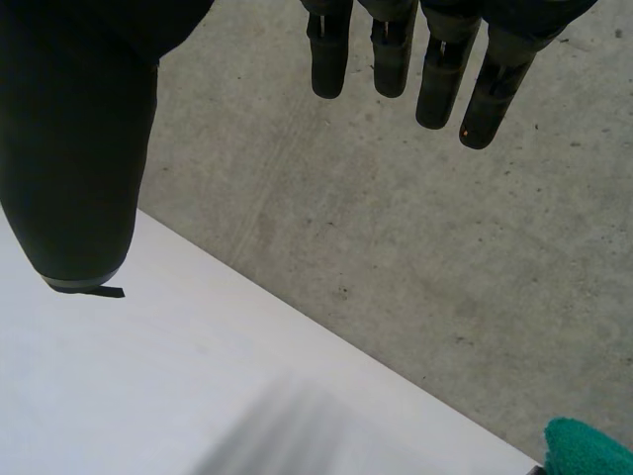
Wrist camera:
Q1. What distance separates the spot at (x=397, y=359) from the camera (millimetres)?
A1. 661 mm.

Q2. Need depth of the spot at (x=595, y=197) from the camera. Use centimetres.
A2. Approximately 55.4 cm.

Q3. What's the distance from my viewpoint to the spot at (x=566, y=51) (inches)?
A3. Depth: 21.6 in.

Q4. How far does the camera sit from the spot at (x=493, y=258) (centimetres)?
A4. The camera is 60.2 cm from the spot at (x=493, y=258).

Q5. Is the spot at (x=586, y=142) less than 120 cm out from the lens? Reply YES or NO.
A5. YES

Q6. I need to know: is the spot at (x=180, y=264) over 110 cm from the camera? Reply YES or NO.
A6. NO

